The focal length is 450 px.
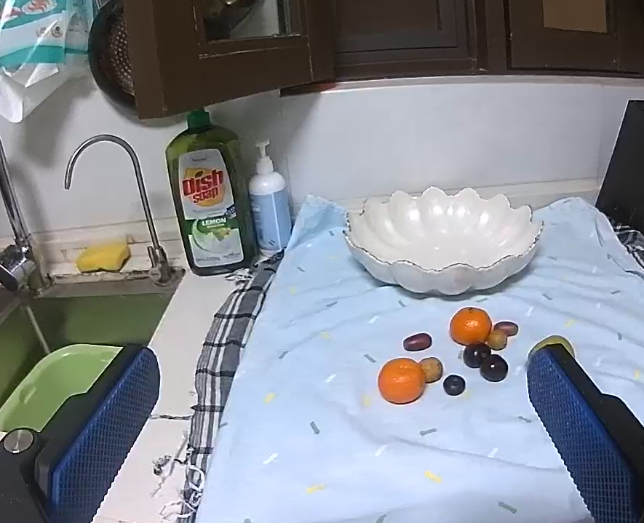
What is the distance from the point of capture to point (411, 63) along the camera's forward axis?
2.534ft

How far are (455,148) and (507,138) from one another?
9.8cm

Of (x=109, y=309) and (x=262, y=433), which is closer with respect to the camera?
(x=262, y=433)

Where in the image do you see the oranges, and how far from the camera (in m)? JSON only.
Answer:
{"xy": [402, 380], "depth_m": 0.401}

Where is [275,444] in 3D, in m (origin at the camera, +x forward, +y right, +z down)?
(0.373, -0.042, 0.163)

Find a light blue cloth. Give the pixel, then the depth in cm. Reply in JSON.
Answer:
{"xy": [422, 452], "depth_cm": 34.7}

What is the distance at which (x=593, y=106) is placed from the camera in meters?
0.68

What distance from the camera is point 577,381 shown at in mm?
91

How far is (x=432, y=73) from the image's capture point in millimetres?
741

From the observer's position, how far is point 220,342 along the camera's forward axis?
52.4 cm

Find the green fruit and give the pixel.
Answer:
(562, 342)

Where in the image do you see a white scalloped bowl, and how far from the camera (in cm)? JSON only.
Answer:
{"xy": [444, 239], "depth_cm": 69.1}

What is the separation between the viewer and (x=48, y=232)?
2.558 ft

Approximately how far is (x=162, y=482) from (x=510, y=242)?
54.7 cm

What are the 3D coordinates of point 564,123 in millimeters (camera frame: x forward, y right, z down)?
(695, 438, -243)

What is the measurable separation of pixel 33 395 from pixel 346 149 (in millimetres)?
693

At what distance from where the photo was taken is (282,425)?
394 millimetres

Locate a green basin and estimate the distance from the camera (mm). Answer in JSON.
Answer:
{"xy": [58, 383], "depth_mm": 694}

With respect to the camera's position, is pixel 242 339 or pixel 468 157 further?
pixel 468 157

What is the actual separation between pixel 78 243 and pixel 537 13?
974 mm

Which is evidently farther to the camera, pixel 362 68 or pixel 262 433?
pixel 362 68

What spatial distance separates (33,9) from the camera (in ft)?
1.73
